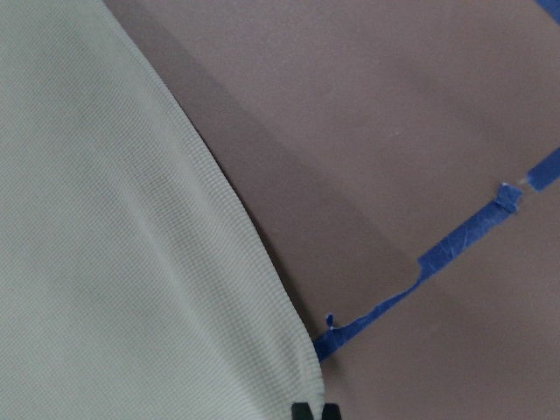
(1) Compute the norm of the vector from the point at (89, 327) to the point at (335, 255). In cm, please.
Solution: 13.9
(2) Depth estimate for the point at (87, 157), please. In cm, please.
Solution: 22.4
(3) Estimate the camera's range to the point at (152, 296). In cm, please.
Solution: 21.2
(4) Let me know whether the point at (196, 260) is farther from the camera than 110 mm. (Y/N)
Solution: Y
